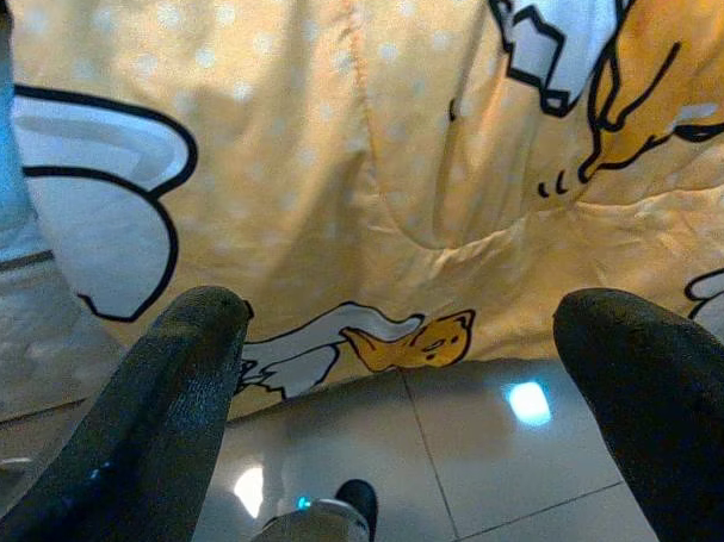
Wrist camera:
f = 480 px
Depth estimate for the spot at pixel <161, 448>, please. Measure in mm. approximately 63 millimeters
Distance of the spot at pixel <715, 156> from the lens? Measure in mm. approximately 335 millimeters
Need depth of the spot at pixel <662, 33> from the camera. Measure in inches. approximately 11.3 inches
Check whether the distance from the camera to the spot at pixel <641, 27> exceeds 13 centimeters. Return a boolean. true
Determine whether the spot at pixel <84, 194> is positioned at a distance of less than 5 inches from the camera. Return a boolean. false
